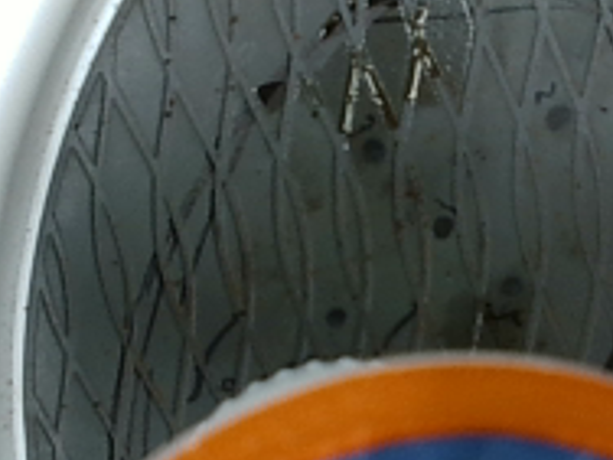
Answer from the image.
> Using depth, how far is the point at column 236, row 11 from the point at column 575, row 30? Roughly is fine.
2 inches
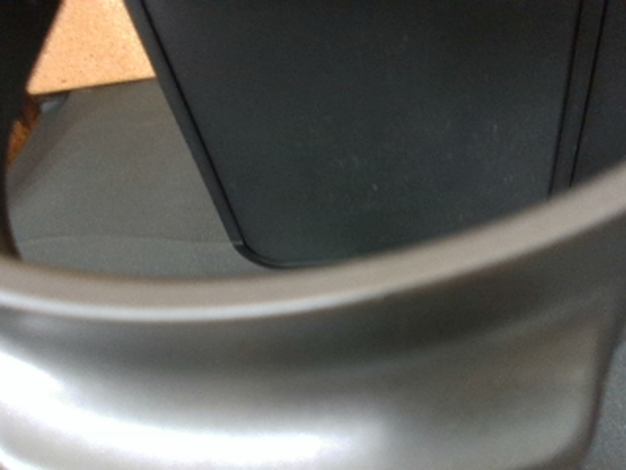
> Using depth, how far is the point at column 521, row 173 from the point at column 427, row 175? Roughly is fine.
1 inch
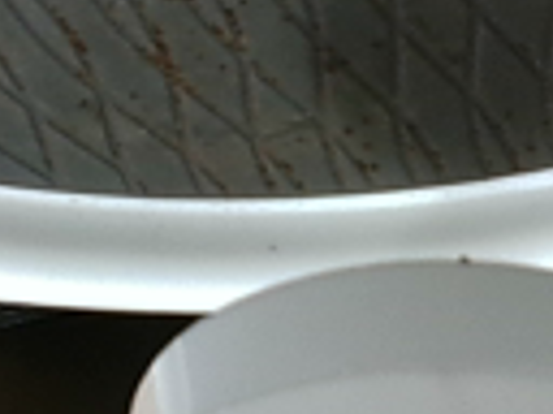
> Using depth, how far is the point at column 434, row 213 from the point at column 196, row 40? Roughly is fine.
2 inches
